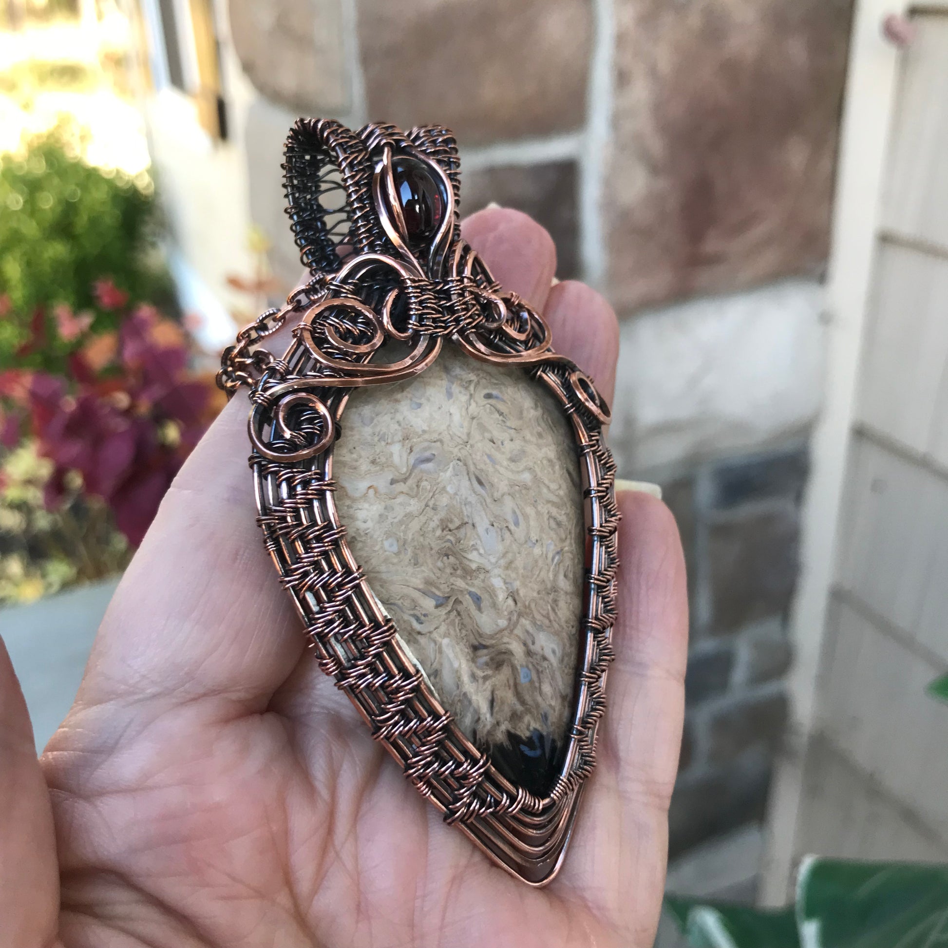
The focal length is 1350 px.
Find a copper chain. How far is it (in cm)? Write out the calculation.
Location: (250, 338)
Endpoints: (220, 388), (314, 280)
Apparent size = sqrt((314 - 220)**2 + (388 - 280)**2) = 143 px
Real size ~ 1.8 cm
Distance = focal length * real size / apparent size = 1350 * 1.8 / 143 = 17.0 cm
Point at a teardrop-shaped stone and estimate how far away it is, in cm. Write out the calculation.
Location: (473, 547)
Endpoints: (427, 369), (541, 793)
Apparent size = sqrt((541 - 427)**2 + (793 - 369)**2) = 439 px
Real size ~ 5.3 cm
Distance = focal length * real size / apparent size = 1350 * 5.3 / 439 = 16.3 cm
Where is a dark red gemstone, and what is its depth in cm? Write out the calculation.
Location: (418, 197)
Endpoints: (405, 156), (429, 238)
Apparent size = sqrt((429 - 405)**2 + (238 - 156)**2) = 85 px
Real size ~ 1.1 cm
Distance = focal length * real size / apparent size = 1350 * 1.1 / 85 = 17.5 cm
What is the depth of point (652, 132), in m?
0.209
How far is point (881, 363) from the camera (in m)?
0.237
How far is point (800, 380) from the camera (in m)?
0.244
